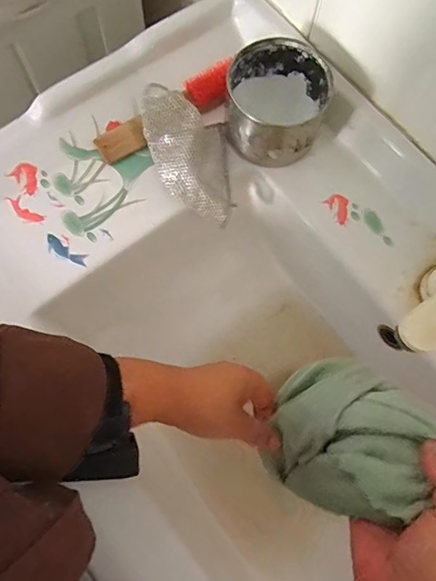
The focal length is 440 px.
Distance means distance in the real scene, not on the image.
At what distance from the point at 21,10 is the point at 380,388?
20.57 inches

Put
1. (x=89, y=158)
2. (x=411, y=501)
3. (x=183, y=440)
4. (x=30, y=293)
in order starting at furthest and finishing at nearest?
1. (x=183, y=440)
2. (x=89, y=158)
3. (x=30, y=293)
4. (x=411, y=501)

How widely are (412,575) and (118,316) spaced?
1.137 feet

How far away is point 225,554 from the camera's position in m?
0.475

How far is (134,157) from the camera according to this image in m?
0.472

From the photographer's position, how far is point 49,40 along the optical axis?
1.709ft

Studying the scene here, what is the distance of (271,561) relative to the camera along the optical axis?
460 mm

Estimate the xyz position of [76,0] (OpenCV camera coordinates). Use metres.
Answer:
(-0.161, -0.332, 0.499)

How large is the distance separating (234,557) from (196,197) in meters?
0.387

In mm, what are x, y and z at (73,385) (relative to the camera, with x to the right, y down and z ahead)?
(-92, 60, 278)

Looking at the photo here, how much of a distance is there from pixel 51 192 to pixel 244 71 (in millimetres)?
238

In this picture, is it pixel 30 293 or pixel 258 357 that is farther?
pixel 258 357

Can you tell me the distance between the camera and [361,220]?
18.26 inches

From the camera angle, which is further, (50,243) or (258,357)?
(258,357)

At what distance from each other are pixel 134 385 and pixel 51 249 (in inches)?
7.74

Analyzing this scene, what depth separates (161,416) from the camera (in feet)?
1.109

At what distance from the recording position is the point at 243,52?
432 millimetres

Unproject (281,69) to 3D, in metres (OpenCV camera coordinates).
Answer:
(0.068, -0.236, 0.465)

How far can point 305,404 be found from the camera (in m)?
0.351

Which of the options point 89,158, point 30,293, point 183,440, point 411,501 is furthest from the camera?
point 183,440

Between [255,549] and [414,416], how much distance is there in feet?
0.911

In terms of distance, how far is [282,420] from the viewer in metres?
0.370

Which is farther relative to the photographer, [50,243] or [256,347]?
[256,347]
